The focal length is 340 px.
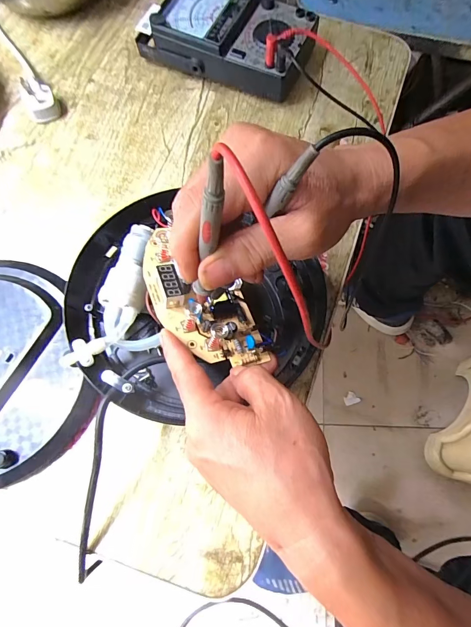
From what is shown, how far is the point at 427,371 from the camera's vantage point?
0.776 meters

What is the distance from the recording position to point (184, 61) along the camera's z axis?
0.436 m

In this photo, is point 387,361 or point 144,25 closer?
point 144,25

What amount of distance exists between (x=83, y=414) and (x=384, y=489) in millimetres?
669

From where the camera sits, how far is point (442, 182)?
247 millimetres

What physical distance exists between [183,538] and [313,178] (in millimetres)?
296

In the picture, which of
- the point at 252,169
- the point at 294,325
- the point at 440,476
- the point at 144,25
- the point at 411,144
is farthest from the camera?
the point at 440,476

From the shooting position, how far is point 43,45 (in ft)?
1.600

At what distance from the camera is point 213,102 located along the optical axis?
0.440 metres

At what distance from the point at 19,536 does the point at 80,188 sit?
0.720 meters

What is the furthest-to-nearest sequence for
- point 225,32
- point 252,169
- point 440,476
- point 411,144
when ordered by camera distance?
point 440,476 → point 225,32 → point 411,144 → point 252,169

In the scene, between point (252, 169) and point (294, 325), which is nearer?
point (252, 169)

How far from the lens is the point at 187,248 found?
196 mm

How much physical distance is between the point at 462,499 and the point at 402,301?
469 millimetres

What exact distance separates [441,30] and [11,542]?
1155 mm

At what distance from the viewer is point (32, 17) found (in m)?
0.498

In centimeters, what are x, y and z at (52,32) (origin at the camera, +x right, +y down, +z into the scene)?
(-22.7, -35.2, 49.5)

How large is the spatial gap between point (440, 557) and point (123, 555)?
0.709 metres

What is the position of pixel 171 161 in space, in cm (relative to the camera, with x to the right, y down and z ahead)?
(-6.9, -16.8, 41.3)

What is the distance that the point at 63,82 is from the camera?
466 millimetres

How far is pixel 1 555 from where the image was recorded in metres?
0.693

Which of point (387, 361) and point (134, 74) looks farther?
point (387, 361)

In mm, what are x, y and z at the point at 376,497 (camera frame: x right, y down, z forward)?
(311, 408, 689)
